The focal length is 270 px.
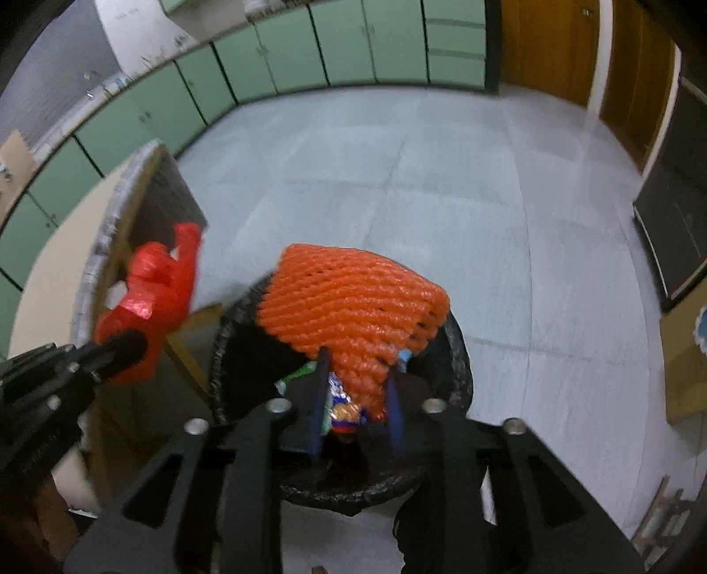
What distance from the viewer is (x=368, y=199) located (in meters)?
0.869

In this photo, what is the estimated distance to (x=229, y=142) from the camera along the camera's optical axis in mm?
1409

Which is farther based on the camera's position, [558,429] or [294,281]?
[558,429]

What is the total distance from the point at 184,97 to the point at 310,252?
7.272ft

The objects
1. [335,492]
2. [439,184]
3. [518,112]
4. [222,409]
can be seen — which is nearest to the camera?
[335,492]

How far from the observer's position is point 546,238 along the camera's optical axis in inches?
26.65

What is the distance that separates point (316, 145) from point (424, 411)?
1299 millimetres

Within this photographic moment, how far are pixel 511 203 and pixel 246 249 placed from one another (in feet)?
2.974

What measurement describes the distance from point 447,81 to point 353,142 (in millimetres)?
938

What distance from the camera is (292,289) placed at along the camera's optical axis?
0.154m

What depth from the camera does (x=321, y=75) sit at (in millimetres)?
1502

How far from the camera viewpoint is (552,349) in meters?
0.518

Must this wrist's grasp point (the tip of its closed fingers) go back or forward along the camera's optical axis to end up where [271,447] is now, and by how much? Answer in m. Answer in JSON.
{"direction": "back", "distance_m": 0.071}

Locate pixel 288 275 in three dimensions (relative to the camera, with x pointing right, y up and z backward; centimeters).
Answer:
(-4.1, 0.8, -16.1)

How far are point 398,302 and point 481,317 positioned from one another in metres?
0.556

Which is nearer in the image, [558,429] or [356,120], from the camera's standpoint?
[558,429]

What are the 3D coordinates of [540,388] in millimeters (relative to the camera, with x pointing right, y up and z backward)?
(419, -227, -480)

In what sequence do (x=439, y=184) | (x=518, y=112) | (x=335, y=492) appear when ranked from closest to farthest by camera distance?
(x=335, y=492) → (x=439, y=184) → (x=518, y=112)

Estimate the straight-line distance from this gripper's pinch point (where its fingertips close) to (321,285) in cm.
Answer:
4.5

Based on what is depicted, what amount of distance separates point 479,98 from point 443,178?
101.4 centimetres

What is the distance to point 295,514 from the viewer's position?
1.401 feet

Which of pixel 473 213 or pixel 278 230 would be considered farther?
pixel 278 230

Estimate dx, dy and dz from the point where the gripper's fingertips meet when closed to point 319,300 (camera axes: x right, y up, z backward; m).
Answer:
(-0.020, 0.030, -0.009)

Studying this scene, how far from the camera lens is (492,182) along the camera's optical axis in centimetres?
83.0

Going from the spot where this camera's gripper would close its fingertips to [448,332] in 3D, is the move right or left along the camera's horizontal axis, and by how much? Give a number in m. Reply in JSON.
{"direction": "right", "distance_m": 0.105}

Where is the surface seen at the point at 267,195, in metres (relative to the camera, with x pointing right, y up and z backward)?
(-0.350, 0.367, -0.988)

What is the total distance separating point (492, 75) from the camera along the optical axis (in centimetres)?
112.7
